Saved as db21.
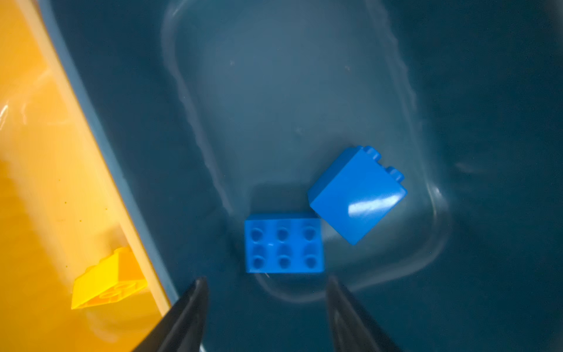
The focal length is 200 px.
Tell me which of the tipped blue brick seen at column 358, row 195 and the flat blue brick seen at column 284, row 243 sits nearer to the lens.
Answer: The tipped blue brick.
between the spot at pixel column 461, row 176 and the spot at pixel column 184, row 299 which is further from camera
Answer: The spot at pixel column 461, row 176.
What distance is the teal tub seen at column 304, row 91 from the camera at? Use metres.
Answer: 0.130 m.
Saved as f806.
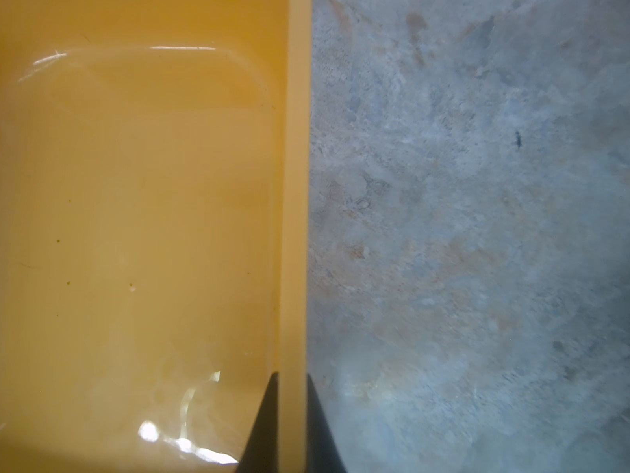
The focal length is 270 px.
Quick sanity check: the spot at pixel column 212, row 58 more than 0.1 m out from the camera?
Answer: Yes.
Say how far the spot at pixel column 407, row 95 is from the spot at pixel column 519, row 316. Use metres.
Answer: 0.122 m.
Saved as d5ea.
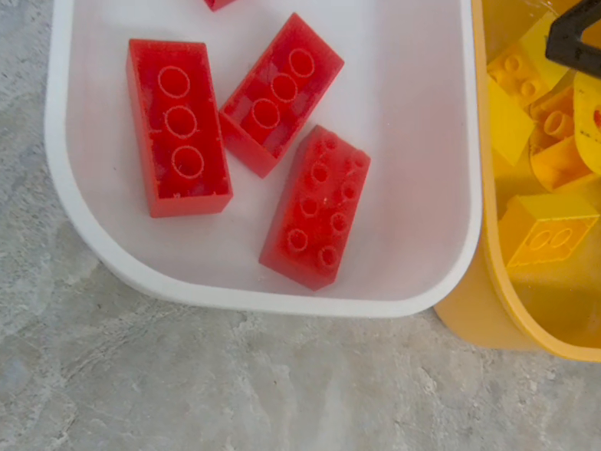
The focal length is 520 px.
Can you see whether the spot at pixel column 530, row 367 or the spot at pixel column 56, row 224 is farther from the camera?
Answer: The spot at pixel column 530, row 367.
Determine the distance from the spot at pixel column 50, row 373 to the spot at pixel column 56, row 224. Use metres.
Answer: 0.056 m.
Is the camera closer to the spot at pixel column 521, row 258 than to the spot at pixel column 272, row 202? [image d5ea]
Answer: No.
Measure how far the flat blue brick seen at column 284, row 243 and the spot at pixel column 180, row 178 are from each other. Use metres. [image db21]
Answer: 0.075 m.
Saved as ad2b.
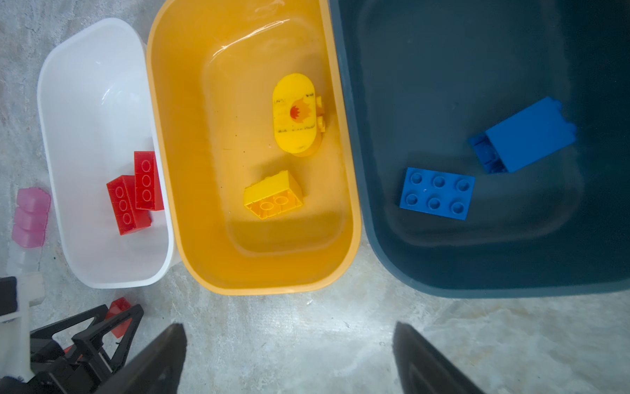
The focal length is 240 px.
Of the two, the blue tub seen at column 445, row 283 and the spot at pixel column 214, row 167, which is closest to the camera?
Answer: The blue tub seen at column 445, row 283.
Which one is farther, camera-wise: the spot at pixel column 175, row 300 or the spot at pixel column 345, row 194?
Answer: The spot at pixel column 175, row 300.
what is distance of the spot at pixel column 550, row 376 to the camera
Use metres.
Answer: 0.207 m.
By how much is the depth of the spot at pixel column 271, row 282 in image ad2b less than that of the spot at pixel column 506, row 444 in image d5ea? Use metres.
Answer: 0.078 m.
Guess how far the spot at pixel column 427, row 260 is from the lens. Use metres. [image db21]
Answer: 0.128 m.
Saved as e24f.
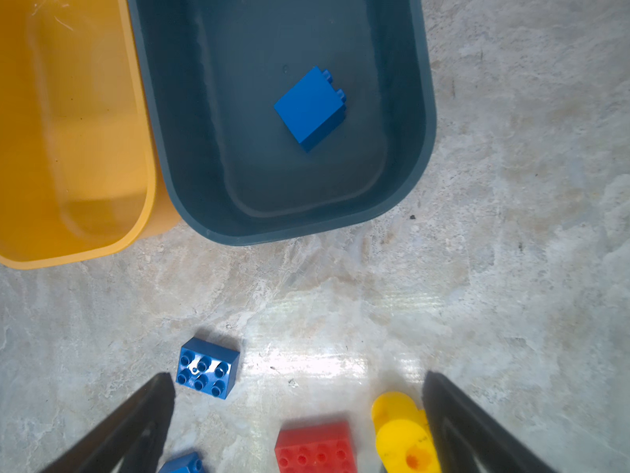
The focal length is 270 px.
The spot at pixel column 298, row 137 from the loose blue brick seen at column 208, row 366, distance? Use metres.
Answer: 0.190 m.
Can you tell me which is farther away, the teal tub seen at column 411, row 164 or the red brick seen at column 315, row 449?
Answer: The red brick.
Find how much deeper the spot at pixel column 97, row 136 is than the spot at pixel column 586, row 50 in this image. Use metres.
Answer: 0.042 m.
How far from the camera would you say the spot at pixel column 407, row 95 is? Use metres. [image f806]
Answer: 0.148 m.
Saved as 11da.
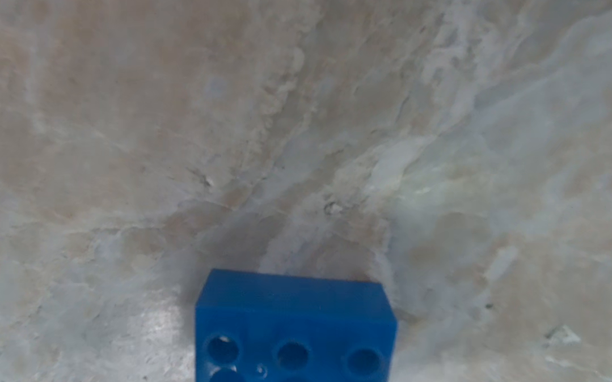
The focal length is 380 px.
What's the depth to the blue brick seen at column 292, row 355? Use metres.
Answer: 0.089 m.
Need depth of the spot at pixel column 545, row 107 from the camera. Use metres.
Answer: 0.096 m.
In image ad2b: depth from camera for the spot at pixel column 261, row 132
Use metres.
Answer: 0.246 m.
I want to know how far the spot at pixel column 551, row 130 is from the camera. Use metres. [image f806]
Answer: 0.156 m.
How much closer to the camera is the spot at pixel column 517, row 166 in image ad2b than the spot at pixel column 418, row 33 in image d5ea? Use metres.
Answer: 0.092 m.
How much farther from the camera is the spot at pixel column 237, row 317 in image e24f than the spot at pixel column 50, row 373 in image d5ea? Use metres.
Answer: 0.043 m.
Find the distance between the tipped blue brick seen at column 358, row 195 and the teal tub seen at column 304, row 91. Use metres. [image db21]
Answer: 0.071 m.
